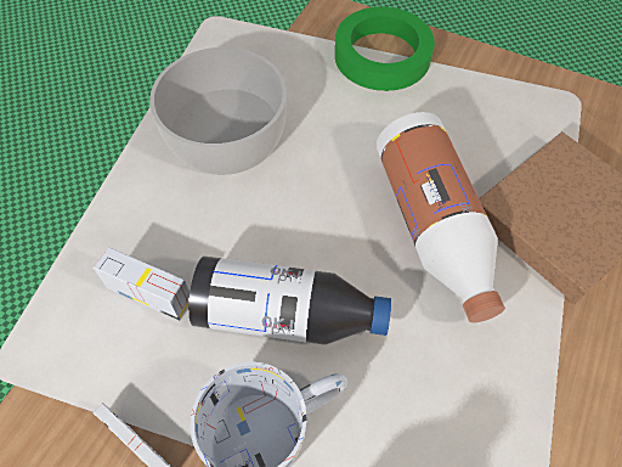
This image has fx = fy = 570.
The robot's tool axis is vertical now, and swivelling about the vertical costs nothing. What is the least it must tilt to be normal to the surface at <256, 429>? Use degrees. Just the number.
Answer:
0
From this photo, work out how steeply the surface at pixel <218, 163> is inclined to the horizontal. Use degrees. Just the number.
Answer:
82
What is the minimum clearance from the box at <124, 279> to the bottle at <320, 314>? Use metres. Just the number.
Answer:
0.01
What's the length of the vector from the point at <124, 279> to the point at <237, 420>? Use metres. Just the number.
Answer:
0.14
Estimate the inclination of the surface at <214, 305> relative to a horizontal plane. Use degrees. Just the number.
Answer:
44
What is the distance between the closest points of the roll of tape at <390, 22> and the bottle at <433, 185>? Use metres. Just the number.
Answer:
0.09
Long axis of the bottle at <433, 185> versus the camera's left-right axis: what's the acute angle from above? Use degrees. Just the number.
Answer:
76
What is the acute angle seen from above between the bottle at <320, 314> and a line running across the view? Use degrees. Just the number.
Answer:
8
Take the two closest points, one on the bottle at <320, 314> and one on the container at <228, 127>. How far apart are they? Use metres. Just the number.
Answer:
0.10
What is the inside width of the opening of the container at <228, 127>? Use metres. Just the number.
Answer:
0.12
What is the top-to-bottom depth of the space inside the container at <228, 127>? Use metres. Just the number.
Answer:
0.05
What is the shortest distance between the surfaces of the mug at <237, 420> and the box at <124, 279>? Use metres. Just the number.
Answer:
0.08
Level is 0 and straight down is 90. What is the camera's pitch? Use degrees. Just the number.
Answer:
59
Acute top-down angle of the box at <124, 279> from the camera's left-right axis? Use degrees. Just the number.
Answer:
24
